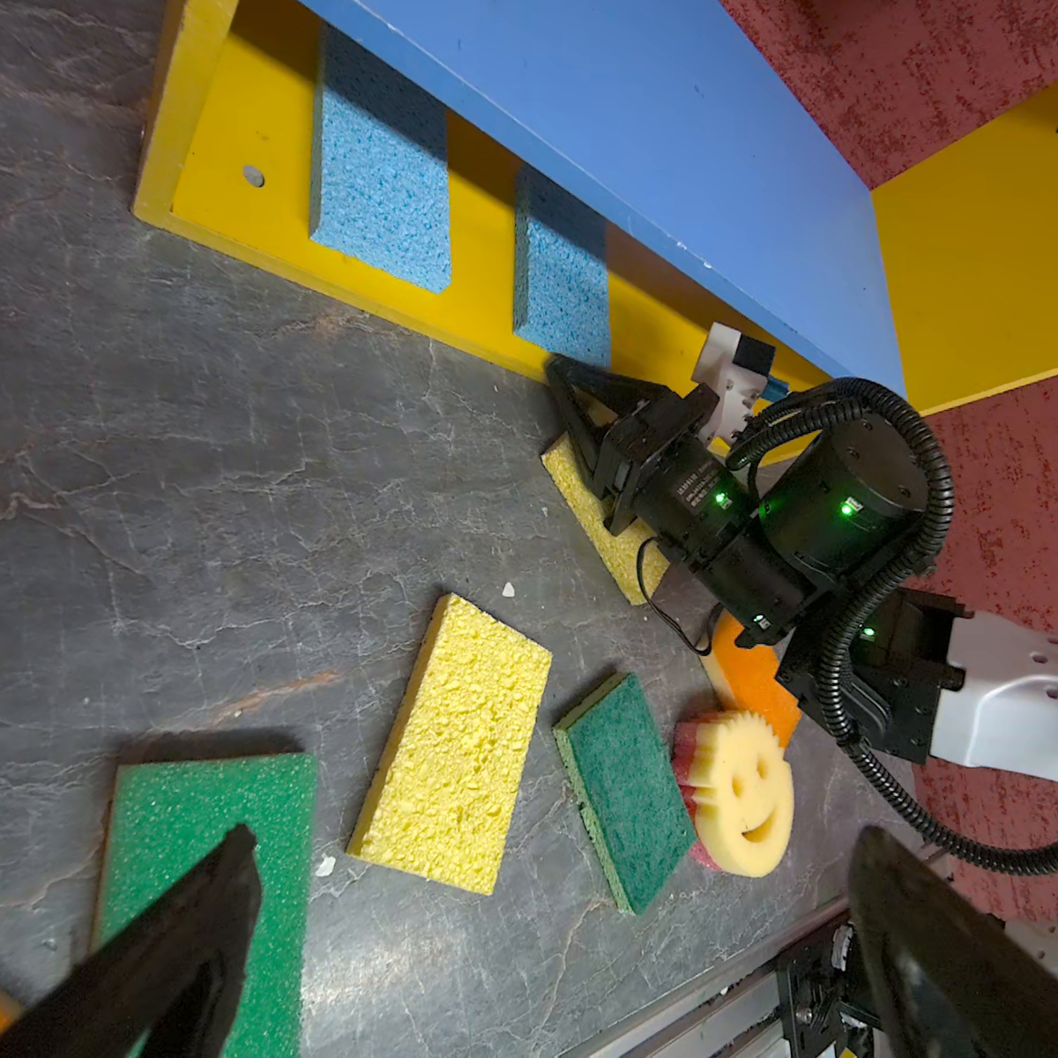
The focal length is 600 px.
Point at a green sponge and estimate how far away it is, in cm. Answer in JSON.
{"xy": [640, 828], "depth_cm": 36.6}
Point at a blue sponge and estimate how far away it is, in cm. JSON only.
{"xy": [381, 126], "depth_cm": 32.6}
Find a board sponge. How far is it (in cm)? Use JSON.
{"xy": [446, 784], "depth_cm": 28.9}
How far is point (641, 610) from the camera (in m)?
0.43
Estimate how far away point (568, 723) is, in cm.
35.4
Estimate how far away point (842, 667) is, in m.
0.29
